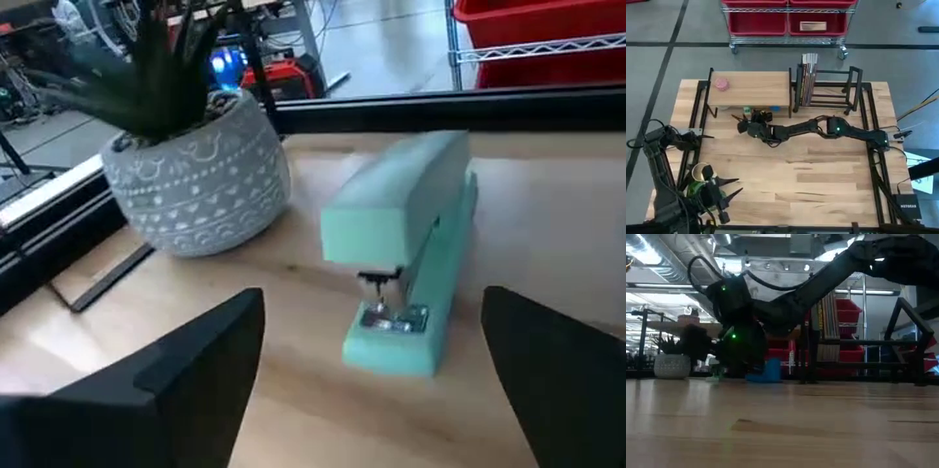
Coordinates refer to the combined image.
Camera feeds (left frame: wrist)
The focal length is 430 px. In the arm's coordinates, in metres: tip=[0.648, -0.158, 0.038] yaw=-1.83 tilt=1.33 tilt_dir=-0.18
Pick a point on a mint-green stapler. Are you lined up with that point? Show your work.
Mint-green stapler: at (407, 248)
Where the gripper would land if it went straight down: (419, 407)
Gap right in the picture ≈ 0.009 m (measured in the arm's xy plane; from this camera angle, the point appears left of the landing spot)
Gap up in the picture ≈ 0.021 m
Picture right, in the arm's axes = (cos(yaw), sin(yaw)) = (cos(-1.83), sin(-1.83)) = (-0.256, -0.967)
Picture up, in the arm's axes = (-sin(yaw), cos(yaw)) = (0.967, -0.256)
Move = gap right * picture right + gap up * picture up = 0.009 * (-0.256, -0.967) + 0.021 * (0.967, -0.256) = (0.018, -0.014) m
New position = tip + move = (0.648, -0.158) + (0.018, -0.014) = (0.666, -0.172) m
Length of the move = sqrt(0.018^2 + (-0.014)^2) = 0.023 m
Lined up (within 0.02 m)? 0.023 >= 0.02, so no
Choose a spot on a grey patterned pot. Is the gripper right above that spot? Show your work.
Grey patterned pot: at (196, 170)
Where the gripper would land if it went straight down: (419, 407)
Gap right in the picture ≈ -0.080 m
Gap up in the picture ≈ 0.103 m
Picture right, in the arm's axes = (cos(yaw), sin(yaw)) = (cos(-1.83), sin(-1.83)) = (-0.256, -0.967)
Picture up, in the arm's axes = (-sin(yaw), cos(yaw)) = (0.967, -0.256)
Move = gap right * picture right + gap up * picture up = -0.080 * (-0.256, -0.967) + 0.103 * (0.967, -0.256) = (0.120, 0.051) m
New position = tip + move = (0.648, -0.158) + (0.120, 0.051) = (0.768, -0.107) m
Length of the move = sqrt(0.120^2 + 0.051^2) = 0.130 m
Lined up (within 0.02 m)? 0.130 >= 0.02, so no
